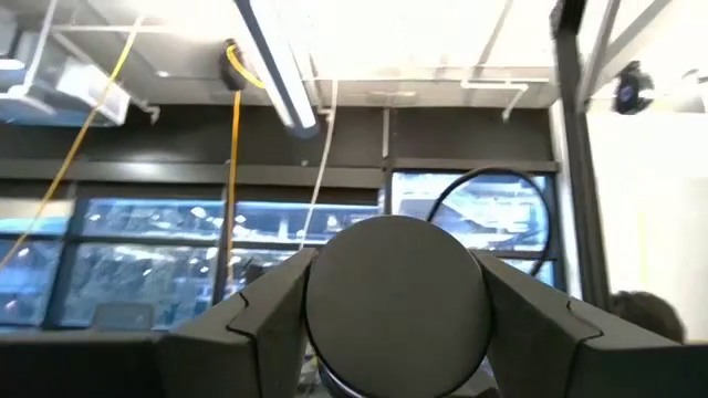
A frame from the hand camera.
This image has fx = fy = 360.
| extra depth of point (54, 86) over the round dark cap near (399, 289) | 8.6 ft |
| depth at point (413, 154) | 11.1 ft |
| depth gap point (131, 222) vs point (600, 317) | 11.3 ft |
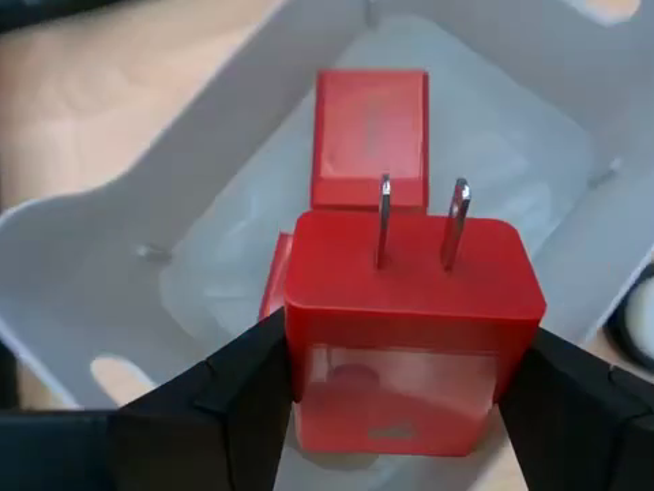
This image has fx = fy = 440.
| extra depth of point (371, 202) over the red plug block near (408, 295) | 0.3 ft |
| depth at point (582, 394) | 0.2 ft |
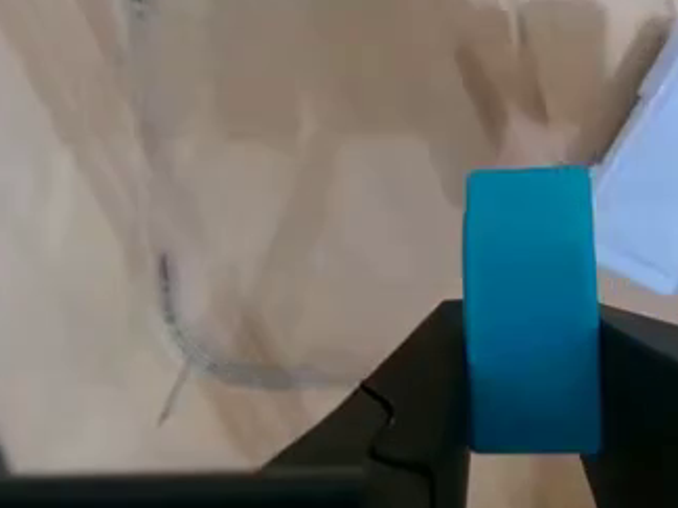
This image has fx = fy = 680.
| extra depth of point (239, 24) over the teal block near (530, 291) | 0.3 ft |
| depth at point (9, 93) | 0.6 ft |
